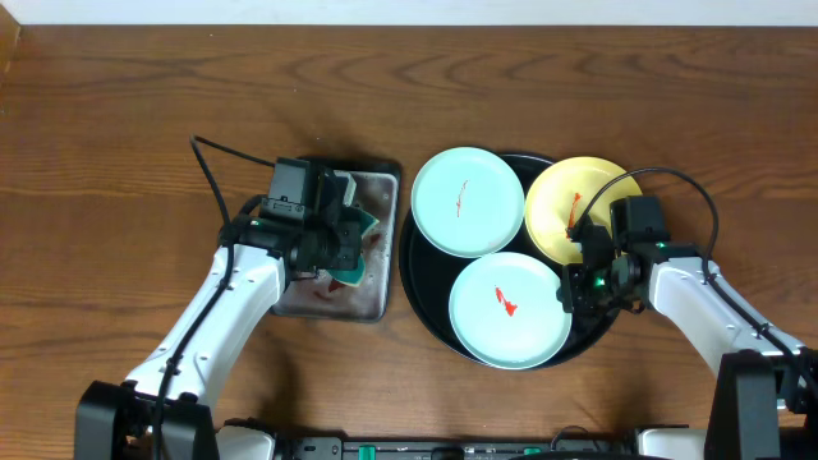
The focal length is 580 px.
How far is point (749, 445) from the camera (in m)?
0.434
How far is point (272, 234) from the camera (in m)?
0.587
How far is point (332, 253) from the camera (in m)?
0.737
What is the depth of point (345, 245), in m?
0.750
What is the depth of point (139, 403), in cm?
43.8
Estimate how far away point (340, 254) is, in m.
0.753
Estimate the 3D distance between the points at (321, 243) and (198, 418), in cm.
31.4
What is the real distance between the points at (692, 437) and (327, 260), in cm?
44.7
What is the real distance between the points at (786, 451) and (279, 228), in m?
0.478
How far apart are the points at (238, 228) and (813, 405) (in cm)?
53.4
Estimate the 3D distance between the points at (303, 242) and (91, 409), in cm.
25.2
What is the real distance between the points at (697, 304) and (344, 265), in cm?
40.9
